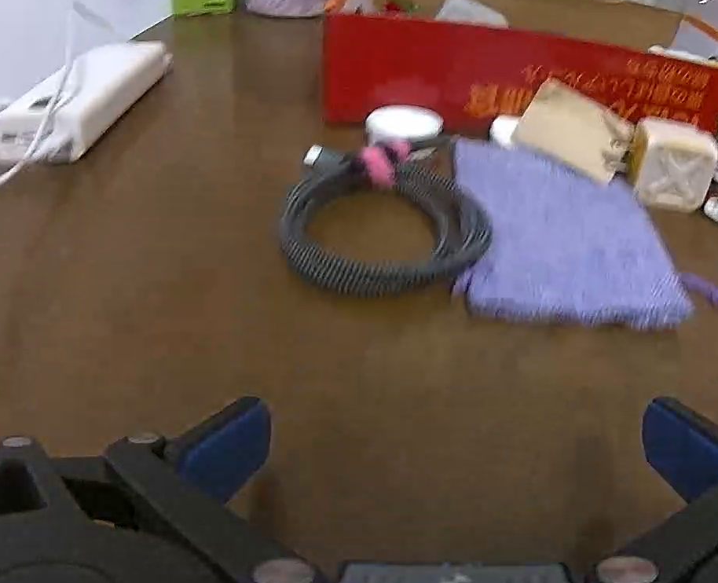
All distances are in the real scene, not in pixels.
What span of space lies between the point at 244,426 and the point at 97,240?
158 mm

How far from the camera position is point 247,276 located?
0.229 m

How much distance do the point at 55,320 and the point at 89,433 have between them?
6.0 centimetres

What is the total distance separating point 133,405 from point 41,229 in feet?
0.420

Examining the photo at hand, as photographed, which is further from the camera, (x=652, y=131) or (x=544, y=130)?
(x=544, y=130)

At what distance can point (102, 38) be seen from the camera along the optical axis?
0.708 metres

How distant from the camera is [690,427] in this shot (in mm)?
105

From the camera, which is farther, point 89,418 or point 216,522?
point 89,418

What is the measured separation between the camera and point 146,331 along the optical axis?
203 mm

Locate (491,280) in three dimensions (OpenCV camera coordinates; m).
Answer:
(0.050, -0.004, 0.219)

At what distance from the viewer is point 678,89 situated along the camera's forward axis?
303 mm

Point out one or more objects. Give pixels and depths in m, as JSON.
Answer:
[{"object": "brown wooden table", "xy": [71, 298], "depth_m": 0.215}]

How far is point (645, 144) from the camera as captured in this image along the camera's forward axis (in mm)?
268

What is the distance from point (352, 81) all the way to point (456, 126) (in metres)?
0.067

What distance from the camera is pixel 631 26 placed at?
474 mm

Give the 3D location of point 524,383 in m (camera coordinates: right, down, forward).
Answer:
(0.054, 0.031, 0.187)

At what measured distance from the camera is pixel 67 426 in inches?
6.63

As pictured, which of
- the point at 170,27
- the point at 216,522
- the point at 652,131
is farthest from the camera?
the point at 170,27
